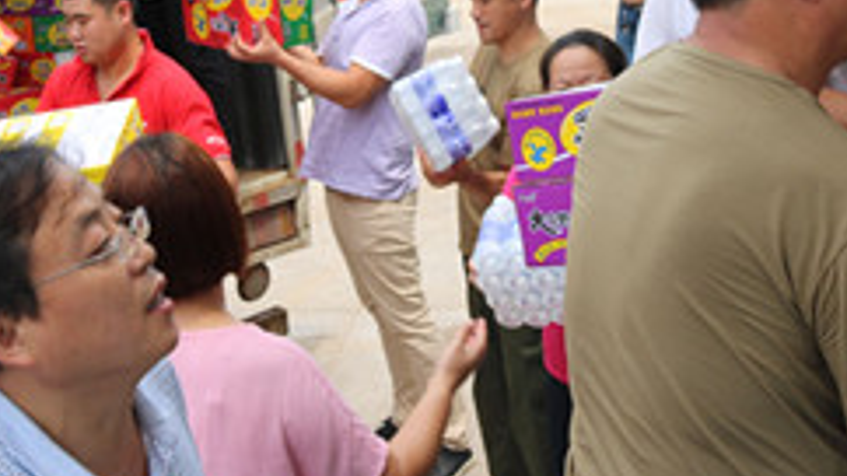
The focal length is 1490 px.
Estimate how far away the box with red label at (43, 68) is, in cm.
602.0
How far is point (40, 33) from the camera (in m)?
6.05
